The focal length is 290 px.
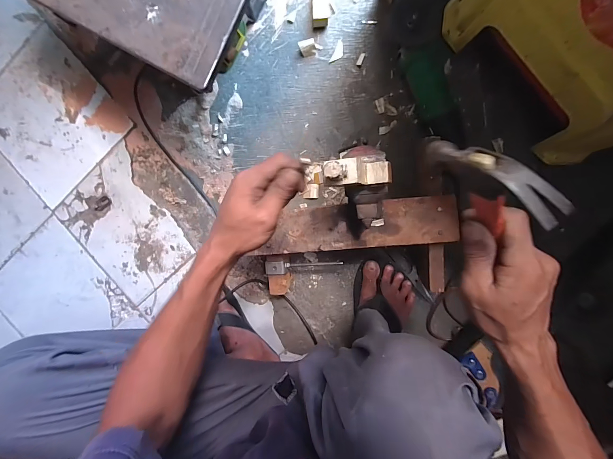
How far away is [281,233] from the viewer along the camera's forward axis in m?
0.531

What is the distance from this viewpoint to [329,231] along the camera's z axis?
518 millimetres

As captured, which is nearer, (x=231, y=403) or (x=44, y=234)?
(x=231, y=403)

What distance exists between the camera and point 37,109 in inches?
25.49

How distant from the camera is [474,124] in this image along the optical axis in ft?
1.832

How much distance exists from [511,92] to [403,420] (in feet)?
1.997

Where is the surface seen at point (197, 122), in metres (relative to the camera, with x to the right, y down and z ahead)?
(-0.234, -0.229, 0.629)

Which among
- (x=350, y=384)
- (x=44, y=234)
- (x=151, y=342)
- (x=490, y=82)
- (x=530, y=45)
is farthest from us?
(x=44, y=234)

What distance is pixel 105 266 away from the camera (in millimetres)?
683

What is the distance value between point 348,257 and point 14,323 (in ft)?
2.735

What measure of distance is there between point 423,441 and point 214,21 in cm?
48.2

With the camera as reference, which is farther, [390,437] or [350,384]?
[350,384]

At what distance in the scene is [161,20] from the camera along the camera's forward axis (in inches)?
14.86

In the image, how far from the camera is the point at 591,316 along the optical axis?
1.874 ft

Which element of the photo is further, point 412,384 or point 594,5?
point 594,5

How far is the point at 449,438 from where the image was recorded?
7.88 inches

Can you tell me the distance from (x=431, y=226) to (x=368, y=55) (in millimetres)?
355

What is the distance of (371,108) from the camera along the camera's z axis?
583 millimetres

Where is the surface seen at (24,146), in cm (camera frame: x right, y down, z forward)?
(-64.0, -18.8, 66.5)

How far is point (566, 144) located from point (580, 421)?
424 mm

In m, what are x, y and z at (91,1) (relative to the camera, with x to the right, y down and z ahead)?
(-0.283, -0.300, 0.386)

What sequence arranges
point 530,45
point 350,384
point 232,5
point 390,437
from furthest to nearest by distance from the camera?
point 530,45
point 232,5
point 350,384
point 390,437

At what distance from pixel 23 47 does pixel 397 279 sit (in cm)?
94.7
